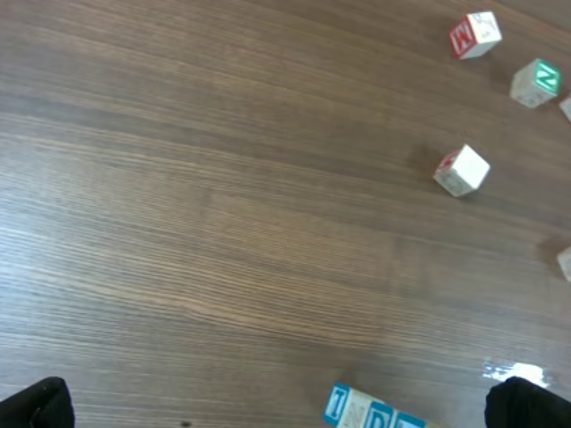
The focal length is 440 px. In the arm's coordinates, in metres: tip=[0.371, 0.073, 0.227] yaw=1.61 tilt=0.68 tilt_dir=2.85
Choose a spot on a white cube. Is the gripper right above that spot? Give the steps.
White cube: at (463, 169)
Spot straight below the gripper: (202, 347)
Offset right in the image ~ 0.213 m
Offset up in the image ~ 0.149 m
Image right, in the arm's axes = (cos(yaw), sin(yaw)) = (cos(1.61), sin(1.61)) = (-0.039, 0.999)
Image up, in the arm's axes = (-sin(yaw), cos(yaw)) = (-0.999, -0.039)
Move = offset right * image right + offset up * image up = 0.213 * (-0.039, 0.999) + 0.149 * (-0.999, -0.039) = (-0.157, 0.207) m
Target = tip + move = (0.371, 0.073) + (-0.157, 0.207) = (0.214, 0.280) m
Distance to move = sqrt((-0.157)**2 + 0.207**2) = 0.260 m
Lined up (within 0.02 m)? 0.260 >= 0.02, so no
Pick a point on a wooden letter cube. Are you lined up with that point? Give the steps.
Wooden letter cube: at (474, 35)
Spot straight below the gripper: (202, 347)
Offset right in the image ~ 0.236 m
Offset up in the image ~ 0.284 m
Image right, in the arm's axes = (cos(yaw), sin(yaw)) = (cos(1.61), sin(1.61)) = (-0.039, 0.999)
Image up, in the arm's axes = (-sin(yaw), cos(yaw)) = (-0.999, -0.039)
Move = offset right * image right + offset up * image up = 0.236 * (-0.039, 0.999) + 0.284 * (-0.999, -0.039) = (-0.293, 0.225) m
Target = tip + move = (0.371, 0.073) + (-0.293, 0.225) = (0.078, 0.298) m
Distance to move = sqrt((-0.293)**2 + 0.225**2) = 0.369 m
Lined up (within 0.02 m)? 0.369 >= 0.02, so no
